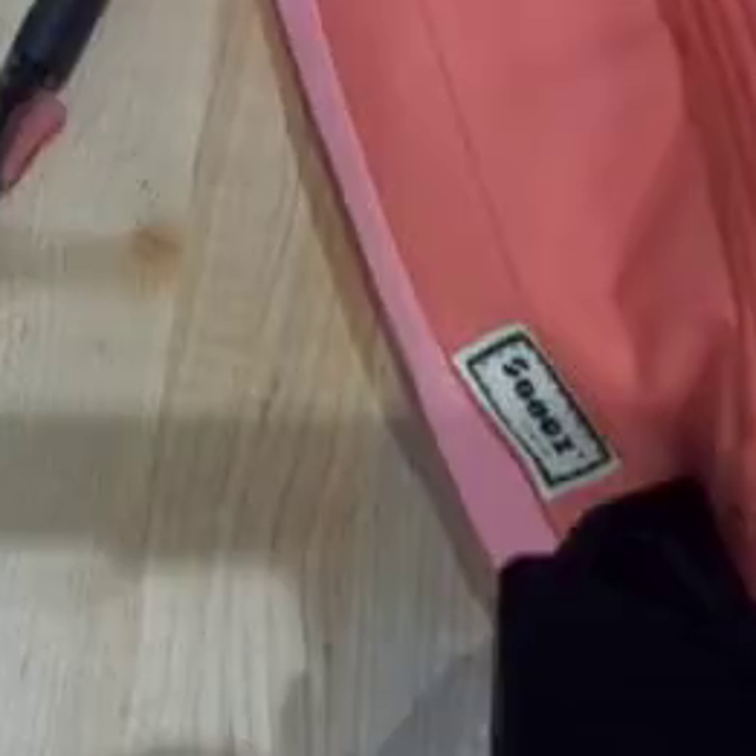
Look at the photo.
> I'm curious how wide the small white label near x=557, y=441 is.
Roughly 1.5 centimeters
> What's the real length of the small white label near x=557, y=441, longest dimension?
Roughly 3.3 centimeters
